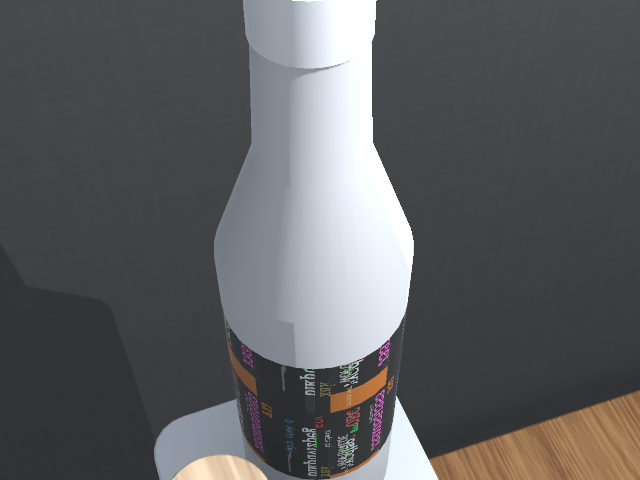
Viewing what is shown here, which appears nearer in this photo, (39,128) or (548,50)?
(39,128)

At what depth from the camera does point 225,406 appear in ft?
1.22

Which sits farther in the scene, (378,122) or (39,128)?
(378,122)

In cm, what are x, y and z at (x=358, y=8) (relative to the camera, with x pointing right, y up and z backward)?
(0.8, 4.9, -17.8)

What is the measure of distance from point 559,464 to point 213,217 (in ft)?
1.18

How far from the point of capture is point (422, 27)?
33.2 centimetres

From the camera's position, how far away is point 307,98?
0.628 ft

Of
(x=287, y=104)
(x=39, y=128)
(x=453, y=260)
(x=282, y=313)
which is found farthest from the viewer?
(x=453, y=260)

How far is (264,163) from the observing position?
21.3cm

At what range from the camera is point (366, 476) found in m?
0.32

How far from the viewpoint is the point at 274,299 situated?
231 mm

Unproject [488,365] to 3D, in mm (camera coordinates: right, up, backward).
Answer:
(113, -84, -564)

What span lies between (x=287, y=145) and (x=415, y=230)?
233mm

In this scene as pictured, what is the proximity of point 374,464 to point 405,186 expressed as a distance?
0.456 ft

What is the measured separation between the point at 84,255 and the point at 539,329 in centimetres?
31.4

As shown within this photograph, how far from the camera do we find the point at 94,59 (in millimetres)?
294

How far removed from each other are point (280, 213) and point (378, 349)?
6.1cm

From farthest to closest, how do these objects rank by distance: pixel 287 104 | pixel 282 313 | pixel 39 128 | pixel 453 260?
pixel 453 260, pixel 39 128, pixel 282 313, pixel 287 104

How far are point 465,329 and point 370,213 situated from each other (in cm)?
31.2

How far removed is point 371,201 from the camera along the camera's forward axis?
0.22 m

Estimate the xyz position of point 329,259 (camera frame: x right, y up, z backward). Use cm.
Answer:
(0.3, -0.5, -22.2)

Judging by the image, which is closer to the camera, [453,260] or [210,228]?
[210,228]

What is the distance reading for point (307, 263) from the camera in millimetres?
223
